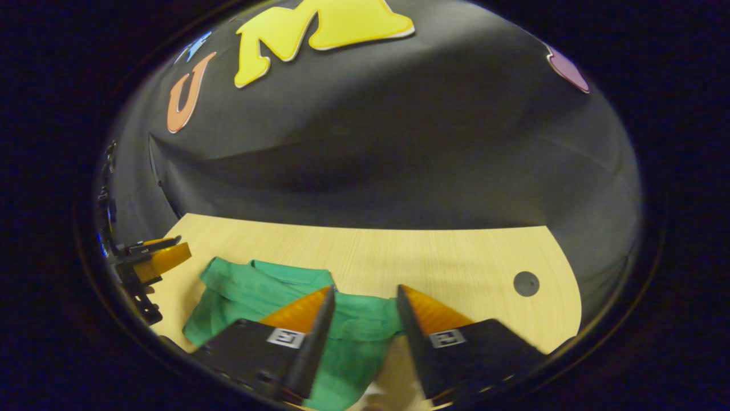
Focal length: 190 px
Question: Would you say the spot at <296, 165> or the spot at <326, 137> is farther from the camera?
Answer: spot at <296, 165>

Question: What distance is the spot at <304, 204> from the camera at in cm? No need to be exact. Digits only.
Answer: 36

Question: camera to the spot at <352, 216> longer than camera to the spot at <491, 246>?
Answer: yes

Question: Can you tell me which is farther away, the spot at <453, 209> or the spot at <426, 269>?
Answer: spot at <453, 209>

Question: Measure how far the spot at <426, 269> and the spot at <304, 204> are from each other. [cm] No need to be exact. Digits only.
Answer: 27

